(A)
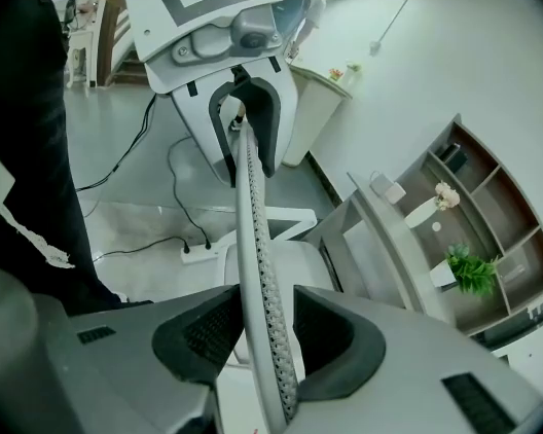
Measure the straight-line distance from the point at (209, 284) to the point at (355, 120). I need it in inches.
About 63.3 inches, straight-line.
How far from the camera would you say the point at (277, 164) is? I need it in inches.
Somewhere near 5.7 inches.
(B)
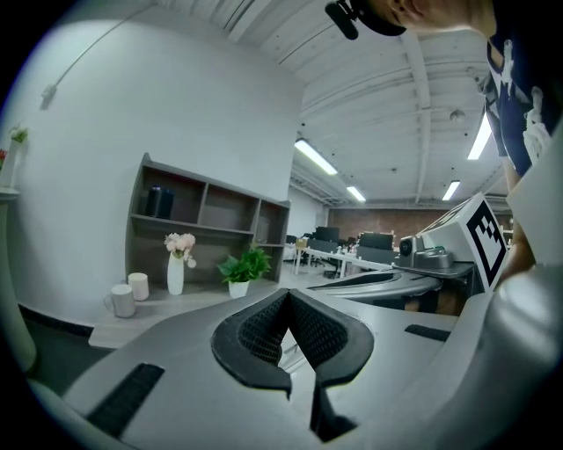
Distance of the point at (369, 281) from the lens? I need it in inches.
I'd estimate 4.9 inches.
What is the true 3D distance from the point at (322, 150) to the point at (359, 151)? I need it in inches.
About 29.6 inches.
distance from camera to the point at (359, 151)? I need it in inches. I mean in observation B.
Looks like 87.9 inches.
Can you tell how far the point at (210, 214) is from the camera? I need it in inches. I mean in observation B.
It's roughly 27.9 inches from the lens.
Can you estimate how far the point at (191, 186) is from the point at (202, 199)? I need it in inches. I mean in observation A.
The distance is about 4.0 inches.
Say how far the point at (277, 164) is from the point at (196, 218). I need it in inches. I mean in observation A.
That's roughly 29.1 inches.
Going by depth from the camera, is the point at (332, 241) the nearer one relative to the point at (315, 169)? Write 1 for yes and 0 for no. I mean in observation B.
1
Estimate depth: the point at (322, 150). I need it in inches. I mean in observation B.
Looks like 98.7 inches.
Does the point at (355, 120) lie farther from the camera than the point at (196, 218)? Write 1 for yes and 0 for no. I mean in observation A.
1
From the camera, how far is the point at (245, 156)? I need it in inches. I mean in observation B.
32.7 inches.
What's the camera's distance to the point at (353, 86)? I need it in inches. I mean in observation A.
The depth is 41.3 inches.
